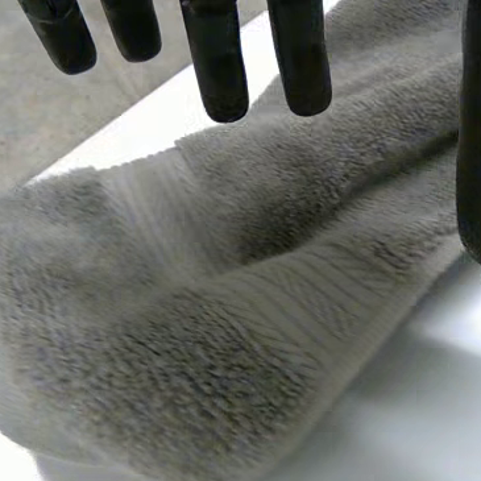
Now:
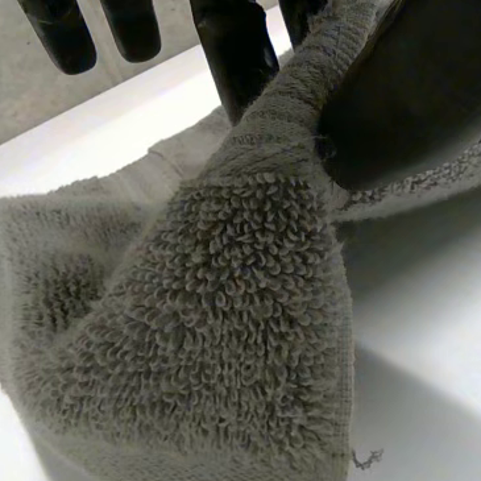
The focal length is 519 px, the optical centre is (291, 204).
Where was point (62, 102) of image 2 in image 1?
[81, 130]
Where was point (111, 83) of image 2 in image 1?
[128, 103]
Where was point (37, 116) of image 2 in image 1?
[59, 148]
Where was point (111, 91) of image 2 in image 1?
[129, 111]
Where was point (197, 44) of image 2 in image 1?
hidden
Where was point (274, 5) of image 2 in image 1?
out of view
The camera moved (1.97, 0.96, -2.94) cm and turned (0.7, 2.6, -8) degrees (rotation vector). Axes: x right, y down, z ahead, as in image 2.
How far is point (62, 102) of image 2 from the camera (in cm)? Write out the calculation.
In image 1: (81, 130)
Lens distortion: small
With the camera's turn undone = (81, 130) rotated by (-0.7, -2.6, 8) degrees = (66, 104)
Parallax in x = 66 - 62 = 4 px, too small to triangulate
Depth by eye ~ 63.5 cm
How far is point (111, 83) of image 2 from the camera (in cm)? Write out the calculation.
In image 1: (128, 103)
Lens distortion: small
With the camera's turn undone = (128, 103) rotated by (-0.7, -2.6, 8) degrees = (118, 85)
Parallax in x = 118 - 111 = 7 px, too small to triangulate
Depth by eye ~ 66.6 cm
